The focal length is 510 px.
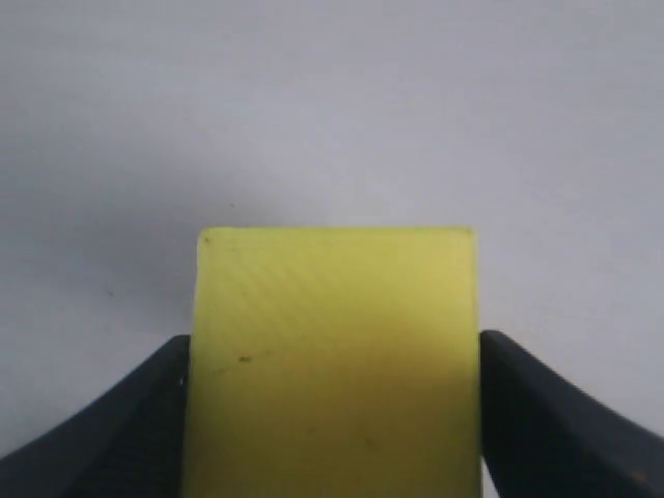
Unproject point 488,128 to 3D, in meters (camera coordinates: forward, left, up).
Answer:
(0.212, -0.065, 0.041)

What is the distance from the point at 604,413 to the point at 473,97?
16.1cm

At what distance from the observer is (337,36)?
24.4 centimetres

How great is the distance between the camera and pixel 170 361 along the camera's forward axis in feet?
0.333

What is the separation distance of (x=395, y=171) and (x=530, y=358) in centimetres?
12.9

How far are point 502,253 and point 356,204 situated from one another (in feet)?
0.207

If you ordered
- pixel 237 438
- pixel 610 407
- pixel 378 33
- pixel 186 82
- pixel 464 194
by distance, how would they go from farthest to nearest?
pixel 186 82 > pixel 378 33 > pixel 464 194 > pixel 610 407 > pixel 237 438

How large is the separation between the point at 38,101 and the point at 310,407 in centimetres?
27.5

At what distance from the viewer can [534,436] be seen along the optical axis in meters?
0.088

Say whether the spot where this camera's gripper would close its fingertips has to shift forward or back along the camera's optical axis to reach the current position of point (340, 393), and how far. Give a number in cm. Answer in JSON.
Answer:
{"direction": "back", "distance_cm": 2.2}

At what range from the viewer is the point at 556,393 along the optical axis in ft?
0.287

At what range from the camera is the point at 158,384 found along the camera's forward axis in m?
0.094

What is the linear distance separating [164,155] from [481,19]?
6.39 inches

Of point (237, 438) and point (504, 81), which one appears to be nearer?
point (237, 438)

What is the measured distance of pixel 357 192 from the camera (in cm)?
22.2

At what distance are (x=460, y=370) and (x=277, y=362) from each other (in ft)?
0.115

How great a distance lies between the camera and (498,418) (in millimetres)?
103

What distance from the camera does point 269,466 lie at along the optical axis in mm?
96

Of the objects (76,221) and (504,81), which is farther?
(76,221)

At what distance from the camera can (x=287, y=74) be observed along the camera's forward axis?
247 mm

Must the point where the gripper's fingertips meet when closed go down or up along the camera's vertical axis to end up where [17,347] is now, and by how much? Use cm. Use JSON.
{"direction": "down", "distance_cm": 2.6}

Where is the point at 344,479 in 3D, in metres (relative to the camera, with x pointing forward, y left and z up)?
(0.095, -0.003, -0.046)

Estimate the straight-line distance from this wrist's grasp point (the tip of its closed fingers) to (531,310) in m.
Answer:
0.102

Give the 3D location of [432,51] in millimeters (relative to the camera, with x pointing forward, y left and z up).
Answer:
(228, -45, 78)

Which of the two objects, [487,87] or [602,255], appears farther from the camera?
[487,87]

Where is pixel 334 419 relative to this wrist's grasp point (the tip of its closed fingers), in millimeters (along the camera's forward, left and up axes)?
(-23, 1, -3)

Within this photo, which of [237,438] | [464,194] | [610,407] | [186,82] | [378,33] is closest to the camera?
[237,438]
